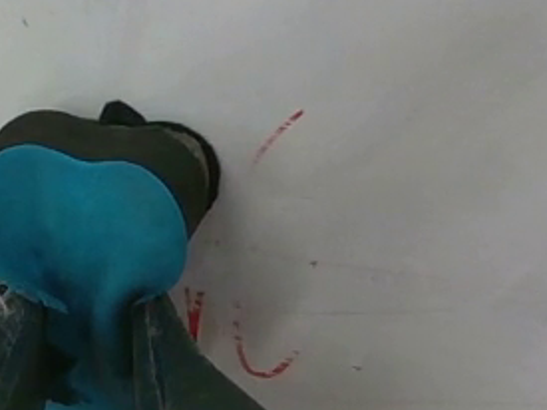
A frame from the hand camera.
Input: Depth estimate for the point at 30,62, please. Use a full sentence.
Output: The image puts the point at 30,62 at a depth of 138 mm.
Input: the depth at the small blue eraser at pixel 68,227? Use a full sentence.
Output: The depth of the small blue eraser at pixel 68,227 is 122 mm.
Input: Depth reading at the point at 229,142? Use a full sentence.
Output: The estimated depth of the point at 229,142 from the camera is 138 mm.
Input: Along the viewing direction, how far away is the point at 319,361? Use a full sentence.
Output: The range from the camera to the point at 319,361 is 157 mm.
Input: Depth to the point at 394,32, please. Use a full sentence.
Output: The point at 394,32 appears at a camera distance of 123 mm.
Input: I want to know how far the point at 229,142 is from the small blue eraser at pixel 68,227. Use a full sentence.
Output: The Euclidean distance from the point at 229,142 to the small blue eraser at pixel 68,227 measures 31 mm.
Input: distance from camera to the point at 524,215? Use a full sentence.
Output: From where the picture was taken, the point at 524,215 is about 133 mm away.
